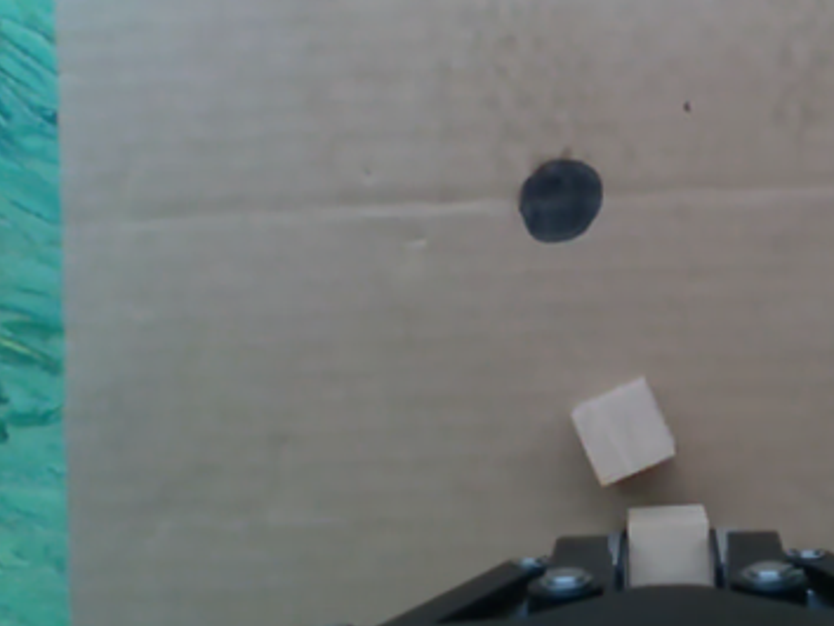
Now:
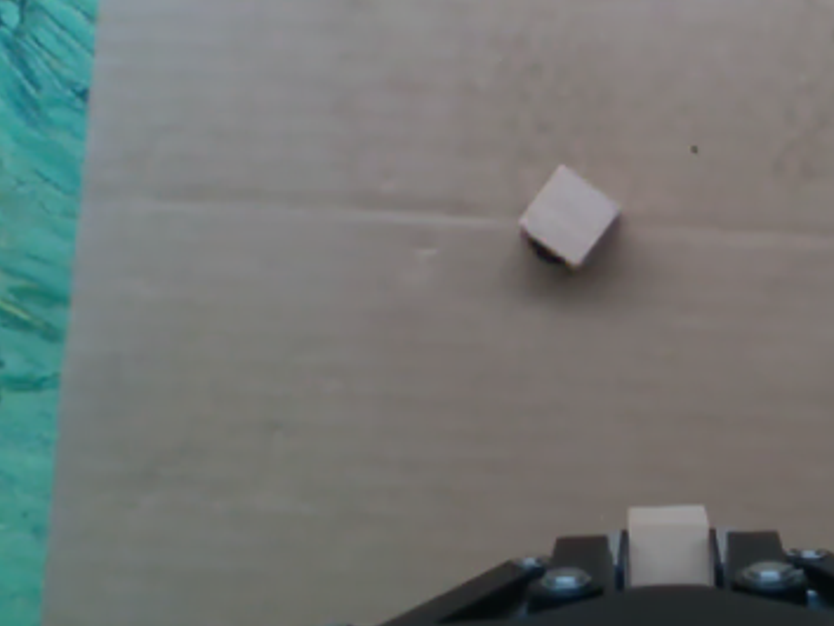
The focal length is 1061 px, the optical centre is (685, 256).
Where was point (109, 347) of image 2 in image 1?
[108, 374]
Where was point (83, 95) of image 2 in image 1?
[53, 119]
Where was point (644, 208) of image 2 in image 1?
[641, 174]
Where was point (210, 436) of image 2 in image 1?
[220, 455]
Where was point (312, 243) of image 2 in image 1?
[299, 247]
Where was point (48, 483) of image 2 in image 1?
[65, 517]
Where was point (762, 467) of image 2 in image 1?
[790, 434]
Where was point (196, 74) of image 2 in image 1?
[162, 84]
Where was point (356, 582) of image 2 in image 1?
[383, 590]
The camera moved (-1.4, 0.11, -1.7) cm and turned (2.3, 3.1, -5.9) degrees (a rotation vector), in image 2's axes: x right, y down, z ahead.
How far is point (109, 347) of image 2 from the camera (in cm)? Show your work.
In image 1: (108, 374)
Lens distortion: small
With the camera's turn undone = (108, 374) rotated by (-2.3, -3.1, 5.9) degrees = (17, 356)
Shift in x = 17 - 109 = -92 px
Pixels from centre = 17 - 685 = -668 px
Depth = (focal length * move right - pixels from centre * move ahead) / shift = (1061 * (-1.4) - (-668) * (-1.7)) / (-92) = (-1485.4 - 1135.6) / (-92) = -2621 / (-92) = 28.5 cm
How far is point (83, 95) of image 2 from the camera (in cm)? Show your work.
In image 1: (53, 119)
Lens distortion: small
With the camera's turn undone = (53, 119) rotated by (-2.3, -3.1, 5.9) degrees = (-7, 89)
Shift in x = -7 - 83 = -90 px
Pixels from centre = -7 - 685 = -692 px
Depth = (focal length * move right - pixels from centre * move ahead) / shift = (1061 * (-1.4) - (-692) * (-1.7)) / (-90) = (-1485.4 - 1176.4) / (-90) = -2661.8 / (-90) = 29.6 cm
